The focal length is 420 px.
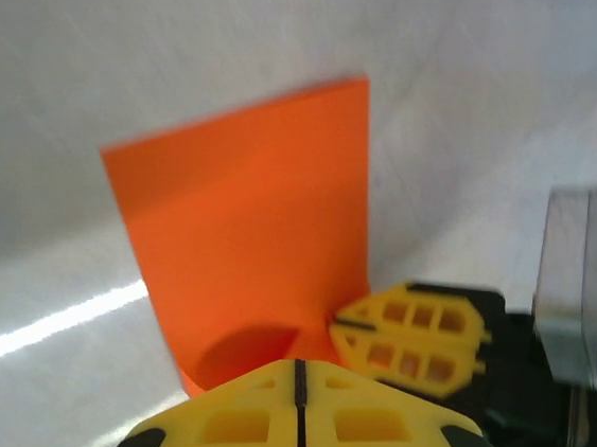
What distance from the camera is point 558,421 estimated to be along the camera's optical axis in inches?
5.06

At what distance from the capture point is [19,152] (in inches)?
3.59

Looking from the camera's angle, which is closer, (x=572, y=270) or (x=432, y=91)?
(x=572, y=270)

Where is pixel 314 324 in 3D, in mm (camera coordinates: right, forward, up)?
(7, 181, -44)

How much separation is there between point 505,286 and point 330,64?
27.1 centimetres

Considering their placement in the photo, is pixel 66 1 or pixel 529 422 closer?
pixel 66 1

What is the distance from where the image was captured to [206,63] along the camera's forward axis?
113 millimetres

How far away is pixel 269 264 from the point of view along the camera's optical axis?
153mm

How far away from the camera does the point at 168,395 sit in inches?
5.56

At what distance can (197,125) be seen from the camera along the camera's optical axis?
0.117 metres

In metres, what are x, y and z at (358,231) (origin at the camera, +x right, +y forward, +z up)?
(0.026, 0.181, -0.003)

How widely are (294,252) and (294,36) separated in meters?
0.076

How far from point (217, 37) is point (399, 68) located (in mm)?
82

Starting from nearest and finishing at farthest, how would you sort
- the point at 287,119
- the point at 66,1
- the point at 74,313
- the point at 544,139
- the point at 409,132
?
the point at 66,1 → the point at 74,313 → the point at 287,119 → the point at 409,132 → the point at 544,139

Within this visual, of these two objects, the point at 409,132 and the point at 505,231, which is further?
the point at 505,231

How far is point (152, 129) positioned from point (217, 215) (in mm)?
34

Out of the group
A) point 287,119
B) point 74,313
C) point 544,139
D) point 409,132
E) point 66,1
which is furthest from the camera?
point 544,139

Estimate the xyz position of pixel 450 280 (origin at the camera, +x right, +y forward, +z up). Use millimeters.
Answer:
(95, 261, -36)

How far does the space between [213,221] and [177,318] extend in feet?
0.109

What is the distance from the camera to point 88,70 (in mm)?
95

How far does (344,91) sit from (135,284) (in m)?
0.095

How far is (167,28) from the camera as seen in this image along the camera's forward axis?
0.338ft

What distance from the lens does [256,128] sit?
0.130 metres
